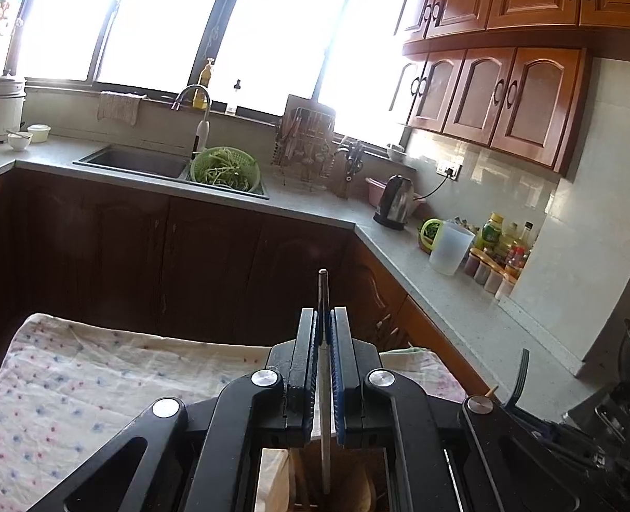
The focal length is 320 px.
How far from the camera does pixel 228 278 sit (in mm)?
1247

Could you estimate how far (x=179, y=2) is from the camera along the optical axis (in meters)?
1.248

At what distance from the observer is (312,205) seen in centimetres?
131.8

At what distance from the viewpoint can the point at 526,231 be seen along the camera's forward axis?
3.422ft

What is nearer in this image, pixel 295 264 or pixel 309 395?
pixel 309 395

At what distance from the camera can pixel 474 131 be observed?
1036mm

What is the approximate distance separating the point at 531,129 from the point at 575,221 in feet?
1.101

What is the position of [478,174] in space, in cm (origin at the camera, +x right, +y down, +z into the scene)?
(78.4, -38.3, 135.8)

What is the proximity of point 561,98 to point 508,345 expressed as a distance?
0.741m

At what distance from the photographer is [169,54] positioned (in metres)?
1.384

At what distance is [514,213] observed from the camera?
1.127m

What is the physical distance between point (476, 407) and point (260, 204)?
112.3 centimetres

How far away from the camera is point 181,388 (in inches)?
16.19

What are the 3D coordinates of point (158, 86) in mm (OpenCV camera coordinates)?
(-882, -927, 1448)

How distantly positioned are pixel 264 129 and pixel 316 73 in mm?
495

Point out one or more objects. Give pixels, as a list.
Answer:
- thin metal rod [323, 311]

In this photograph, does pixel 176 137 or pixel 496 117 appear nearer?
pixel 496 117
